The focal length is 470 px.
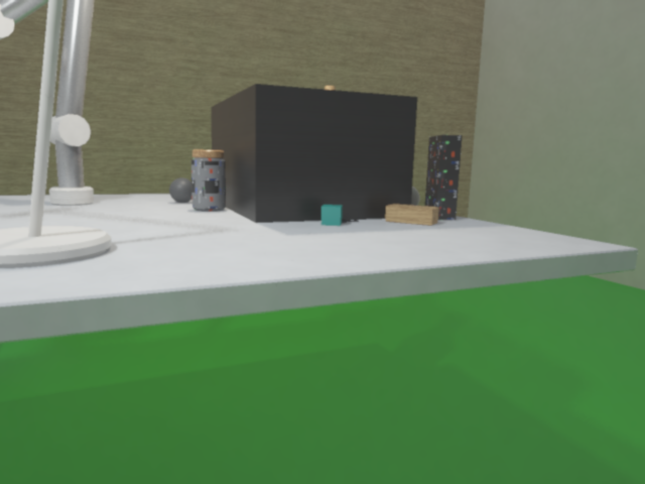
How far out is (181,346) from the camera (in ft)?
7.184

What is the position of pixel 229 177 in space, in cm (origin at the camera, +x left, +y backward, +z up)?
(18.8, -93.8, 12.9)

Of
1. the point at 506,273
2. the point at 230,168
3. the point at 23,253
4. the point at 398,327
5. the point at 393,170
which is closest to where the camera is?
the point at 23,253

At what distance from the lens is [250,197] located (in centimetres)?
78.9

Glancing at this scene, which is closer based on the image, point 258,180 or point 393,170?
point 258,180

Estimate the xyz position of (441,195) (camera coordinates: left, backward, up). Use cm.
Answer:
(-21.7, -85.3, 8.5)

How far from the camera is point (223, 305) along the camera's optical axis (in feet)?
1.305

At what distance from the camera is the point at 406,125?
845 mm

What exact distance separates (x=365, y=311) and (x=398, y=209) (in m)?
2.034

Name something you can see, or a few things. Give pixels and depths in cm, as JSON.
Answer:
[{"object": "cube", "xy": [332, 215], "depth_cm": 75.3}, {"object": "ball", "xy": [180, 191], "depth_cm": 102.2}, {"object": "jar", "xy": [209, 180], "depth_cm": 88.9}, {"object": "block", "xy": [412, 214], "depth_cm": 79.5}]

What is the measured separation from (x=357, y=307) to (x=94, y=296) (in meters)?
2.553

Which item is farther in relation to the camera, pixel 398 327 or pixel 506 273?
pixel 398 327

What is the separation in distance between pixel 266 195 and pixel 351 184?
0.510 feet

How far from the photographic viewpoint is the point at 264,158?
0.753 meters

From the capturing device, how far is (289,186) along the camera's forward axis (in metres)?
0.778

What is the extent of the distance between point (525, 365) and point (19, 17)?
2160mm

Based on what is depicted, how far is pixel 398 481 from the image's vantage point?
1316 mm

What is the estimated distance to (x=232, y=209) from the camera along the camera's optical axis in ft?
3.035
